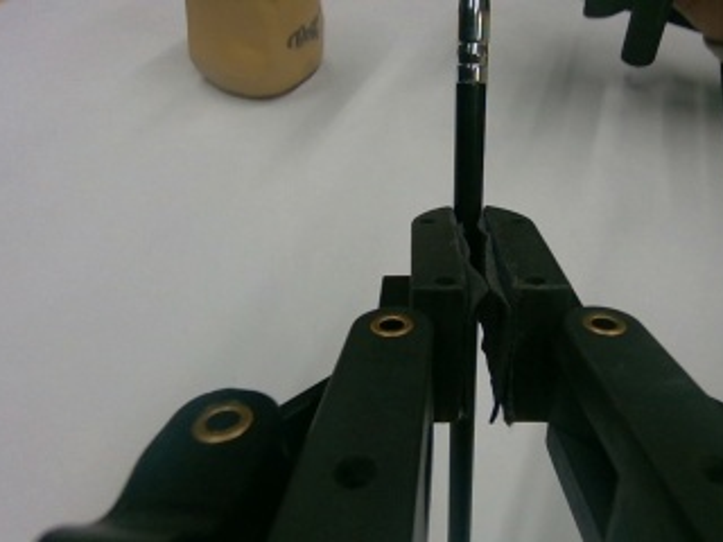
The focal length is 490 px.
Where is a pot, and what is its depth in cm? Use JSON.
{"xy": [256, 44], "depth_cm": 27.5}
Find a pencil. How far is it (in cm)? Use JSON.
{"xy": [468, 125], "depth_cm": 9.5}
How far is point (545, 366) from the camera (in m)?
0.083
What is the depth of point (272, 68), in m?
0.286
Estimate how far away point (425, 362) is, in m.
0.066
